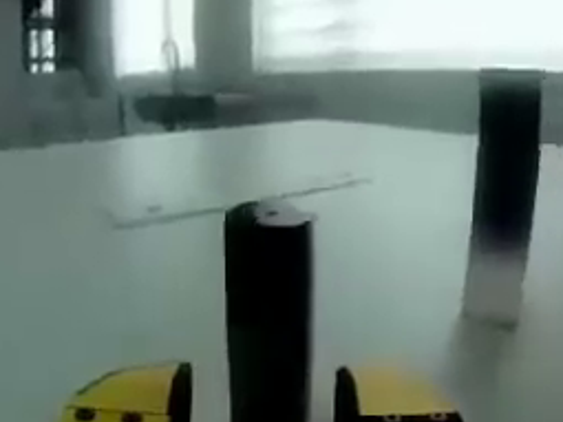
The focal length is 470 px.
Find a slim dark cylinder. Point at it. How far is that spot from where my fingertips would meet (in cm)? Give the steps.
Where the fingertips would meet: pixel (230, 350), depth: about 12.4 cm
Slim dark cylinder: pixel (266, 230), depth: about 12.0 cm
Ahead = object depth - fingertip depth = 12.0 - 12.4 = -0.4 cm
Right of the fingertips: about 0.9 cm
Down from the fingertips: about -3.5 cm
Straight-line distance = sqrt(ahead^2 + right^2 + down^2) = sqrt((-0.4)^2 + 0.9^2 + (-3.5)^2) = 3.6 cm
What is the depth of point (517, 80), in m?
0.186
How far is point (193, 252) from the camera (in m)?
0.357
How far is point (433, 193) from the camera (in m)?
0.476
